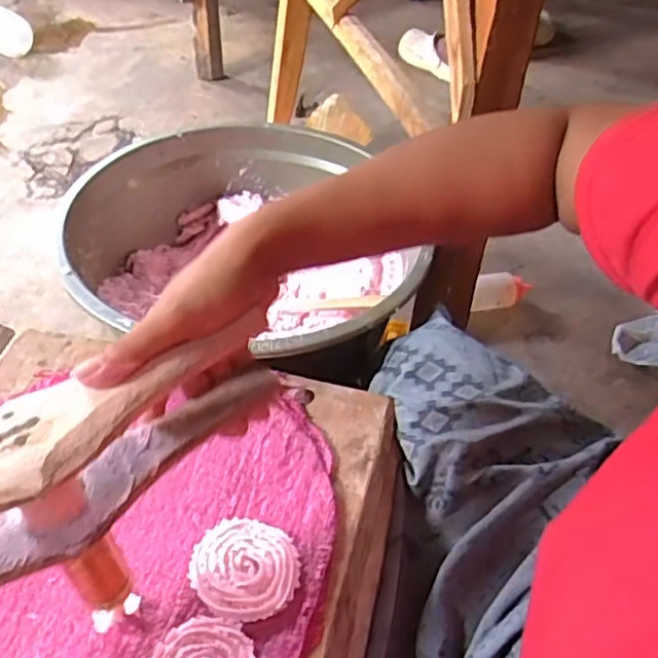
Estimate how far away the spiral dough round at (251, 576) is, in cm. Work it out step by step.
Edges: (188, 571), (300, 571)
Real size ≈ 8.4 cm
Apparent size = 300 - 188 = 112 px
Focal length ≈ 660 px
Distance = focal length * real size / apparent size = 660 * 8.4 / 112 = 49.5 cm
